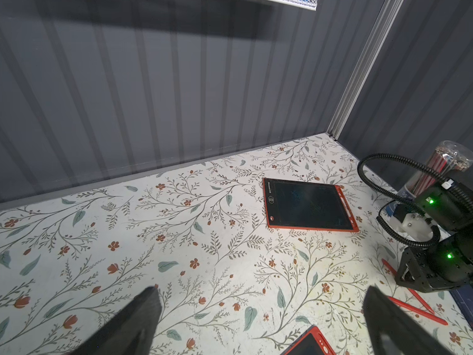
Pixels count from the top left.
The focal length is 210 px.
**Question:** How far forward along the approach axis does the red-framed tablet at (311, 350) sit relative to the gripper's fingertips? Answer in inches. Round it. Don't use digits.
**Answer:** Four inches

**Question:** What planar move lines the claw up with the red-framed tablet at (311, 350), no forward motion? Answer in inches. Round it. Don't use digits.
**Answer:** Right by three inches, down by eleven inches

